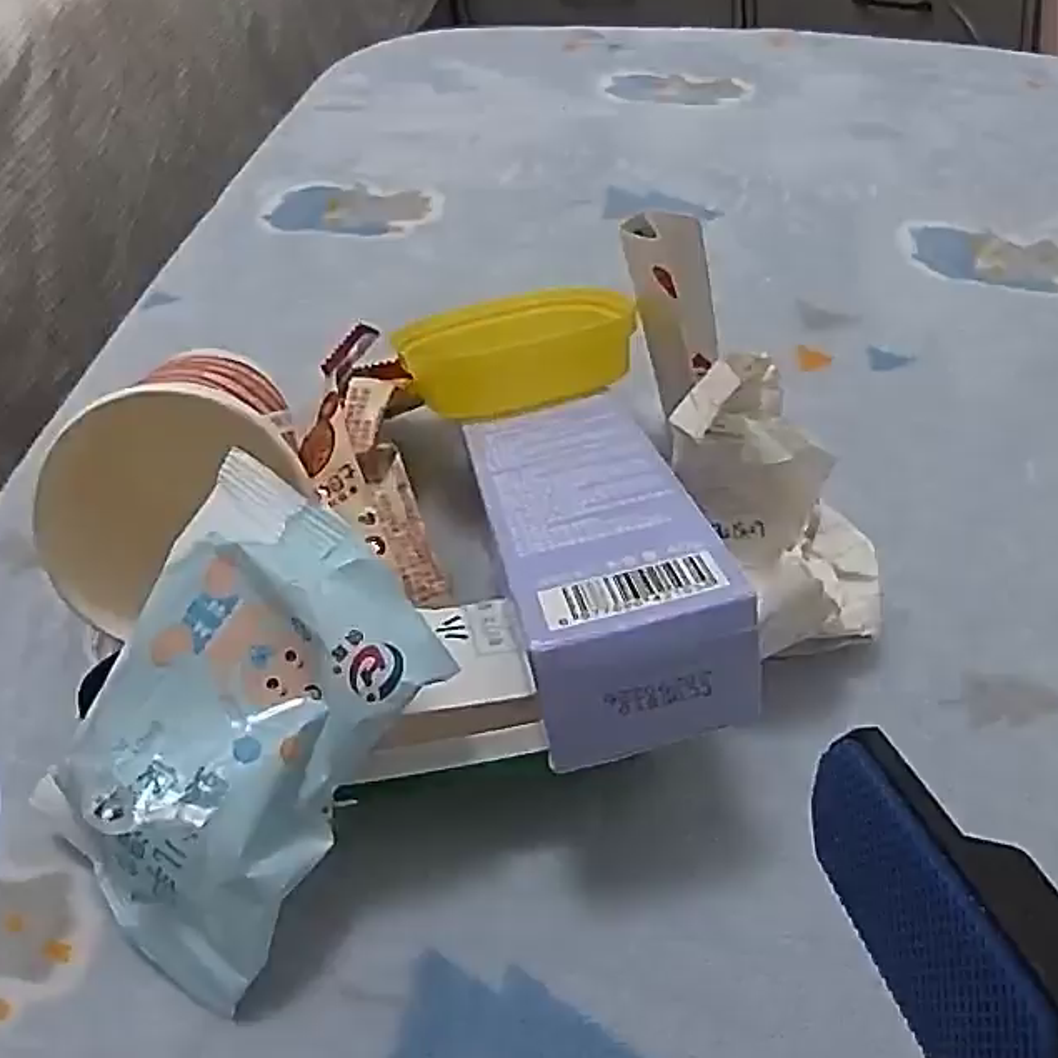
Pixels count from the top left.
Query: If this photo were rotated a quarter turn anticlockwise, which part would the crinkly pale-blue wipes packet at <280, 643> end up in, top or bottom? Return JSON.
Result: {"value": "bottom"}
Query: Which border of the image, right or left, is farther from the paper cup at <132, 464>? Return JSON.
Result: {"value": "right"}
